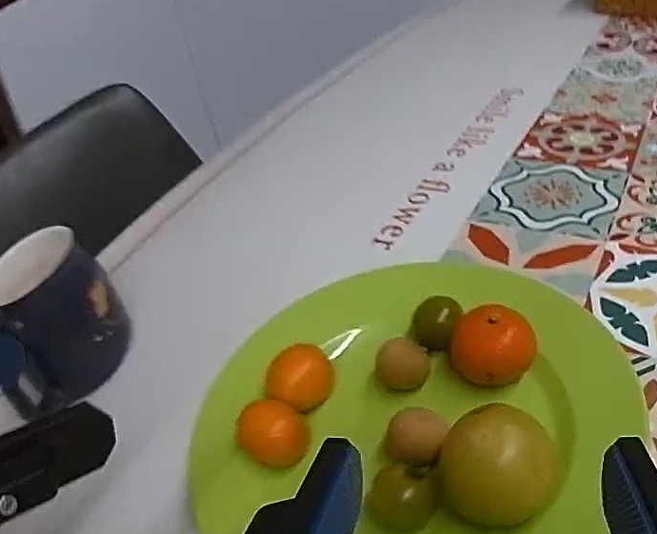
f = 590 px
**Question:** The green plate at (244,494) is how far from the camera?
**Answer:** About 26.1 centimeters from the camera.

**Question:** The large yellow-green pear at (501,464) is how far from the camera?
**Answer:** About 20.5 centimeters from the camera.

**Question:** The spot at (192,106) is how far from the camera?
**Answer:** About 114.6 centimeters from the camera.

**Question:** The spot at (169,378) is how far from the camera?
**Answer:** About 35.6 centimeters from the camera.

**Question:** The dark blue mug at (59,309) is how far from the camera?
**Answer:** About 33.1 centimeters from the camera.

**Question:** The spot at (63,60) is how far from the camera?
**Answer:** About 89.5 centimeters from the camera.

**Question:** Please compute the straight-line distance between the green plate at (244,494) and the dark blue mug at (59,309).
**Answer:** Around 16.3 centimeters.

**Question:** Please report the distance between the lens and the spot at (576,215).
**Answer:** 37.6 centimeters, roughly.

